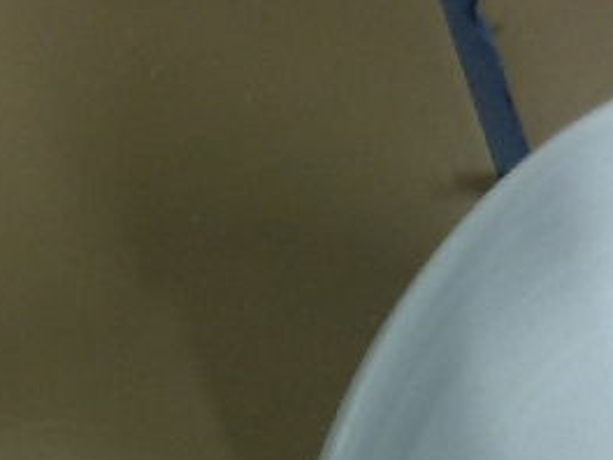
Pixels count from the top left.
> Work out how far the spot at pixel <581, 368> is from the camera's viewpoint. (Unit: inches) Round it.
Depth: 8 inches.
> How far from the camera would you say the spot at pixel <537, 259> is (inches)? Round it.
The camera is 7 inches from the spot at pixel <537, 259>.
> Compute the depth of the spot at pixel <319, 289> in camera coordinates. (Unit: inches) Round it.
The depth is 10 inches.
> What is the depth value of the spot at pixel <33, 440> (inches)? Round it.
9 inches from the camera.
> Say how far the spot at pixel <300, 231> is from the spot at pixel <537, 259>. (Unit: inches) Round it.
My estimate is 3 inches.
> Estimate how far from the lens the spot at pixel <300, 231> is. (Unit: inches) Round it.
Estimated at 10 inches.
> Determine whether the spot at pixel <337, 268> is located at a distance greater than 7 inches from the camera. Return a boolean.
True
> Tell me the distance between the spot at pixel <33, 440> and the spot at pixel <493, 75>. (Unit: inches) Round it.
Approximately 5 inches.
